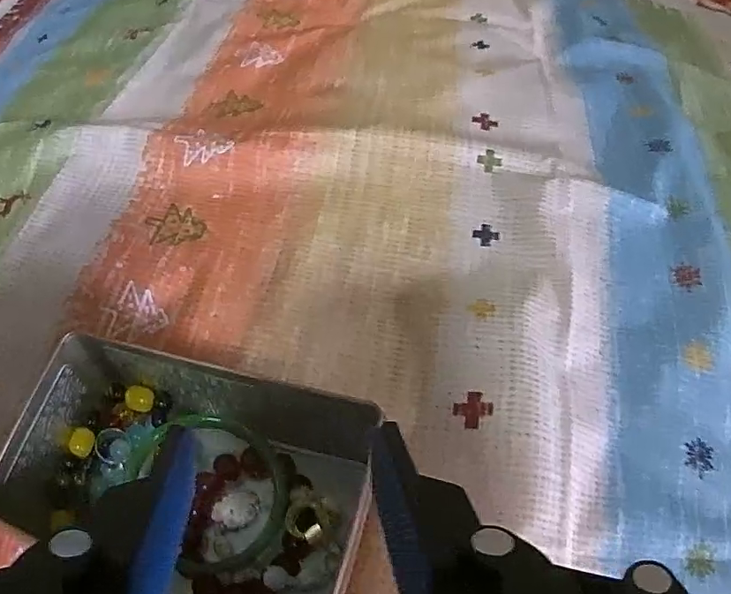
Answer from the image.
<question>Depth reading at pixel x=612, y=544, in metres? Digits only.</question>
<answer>0.222</answer>
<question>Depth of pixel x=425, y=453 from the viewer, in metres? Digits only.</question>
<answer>0.250</answer>
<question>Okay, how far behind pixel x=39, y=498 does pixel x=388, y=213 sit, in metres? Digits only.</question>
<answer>0.140</answer>
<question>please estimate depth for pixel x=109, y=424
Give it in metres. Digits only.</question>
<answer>0.237</answer>
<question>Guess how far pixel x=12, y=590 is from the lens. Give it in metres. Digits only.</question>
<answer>0.058</answer>
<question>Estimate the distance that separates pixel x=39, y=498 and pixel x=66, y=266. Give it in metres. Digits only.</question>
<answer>0.155</answer>
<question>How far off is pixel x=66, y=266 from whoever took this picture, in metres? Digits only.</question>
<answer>0.298</answer>
